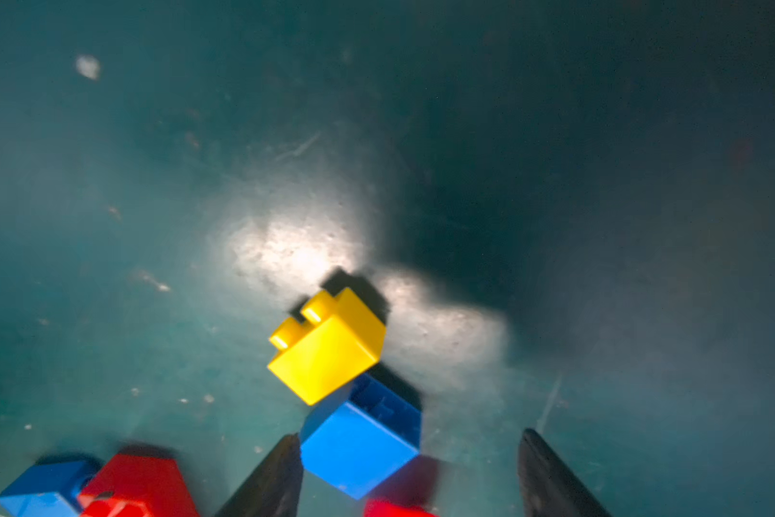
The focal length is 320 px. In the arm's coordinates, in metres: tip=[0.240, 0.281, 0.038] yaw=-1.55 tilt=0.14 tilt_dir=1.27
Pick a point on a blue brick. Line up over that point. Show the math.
Blue brick: at (359, 431)
Spot straight below the gripper: (407, 382)
Offset right in the image ≈ -0.014 m
Offset up in the image ≈ -0.007 m
Image right, in the arm's axes = (cos(yaw), sin(yaw)) = (cos(-1.55), sin(-1.55)) = (0.021, -1.000)
Image up, in the arm's axes = (-sin(yaw), cos(yaw)) = (1.000, 0.021)
Move = offset right * image right + offset up * image up = -0.014 * (0.021, -1.000) + (-0.007) * (1.000, 0.021) = (-0.007, 0.014) m
New position = tip + move = (0.240, 0.281) + (-0.007, 0.014) = (0.233, 0.295) m
Length of the move = sqrt((-0.007)^2 + 0.014^2) = 0.016 m
Lined up to begin with (within 0.02 m)? 0.016 < 0.02, so yes
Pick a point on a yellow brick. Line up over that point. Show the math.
Yellow brick: at (328, 347)
Spot straight below the gripper: (407, 382)
Offset right in the image ≈ -0.022 m
Offset up in the image ≈ 0.024 m
Image right, in the arm's axes = (cos(yaw), sin(yaw)) = (cos(-1.55), sin(-1.55)) = (0.021, -1.000)
Image up, in the arm's axes = (-sin(yaw), cos(yaw)) = (1.000, 0.021)
Move = offset right * image right + offset up * image up = -0.022 * (0.021, -1.000) + 0.024 * (1.000, 0.021) = (0.024, 0.023) m
New position = tip + move = (0.240, 0.281) + (0.024, 0.023) = (0.264, 0.304) m
Length of the move = sqrt(0.024^2 + 0.023^2) = 0.033 m
Lined up to begin with (within 0.02 m)? 0.033 >= 0.02, so no
